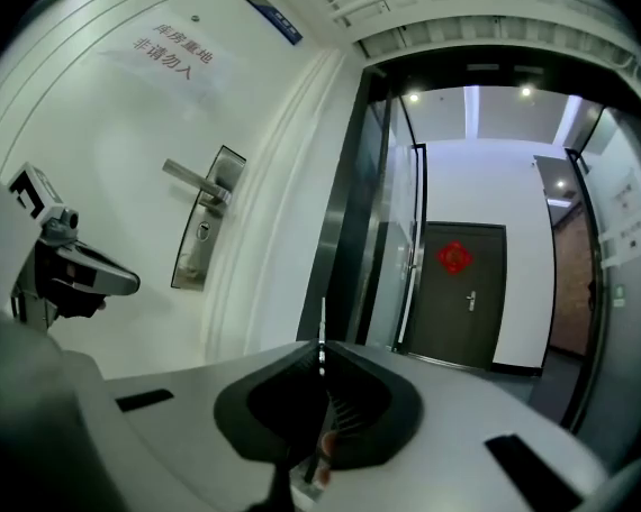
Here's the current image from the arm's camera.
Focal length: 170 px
**Give me the depth of the surface at x=310, y=259. Measure in mm.**
554 mm

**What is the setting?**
An indoor hallway or entrance

**In this picture, how far from the camera is the surface at x=388, y=263 in mm?**
700 mm

**Distance of the point at x=457, y=281 from the lens in mm?**
2171 mm

**Work out whether the surface at x=454, y=224 or the point at x=202, y=236 is the more distant one.**
The surface at x=454, y=224

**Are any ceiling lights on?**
Yes, several ceiling lights are on.

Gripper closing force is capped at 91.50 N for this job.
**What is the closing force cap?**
The closing force is capped at 91.50 N.

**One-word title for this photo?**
Doorway

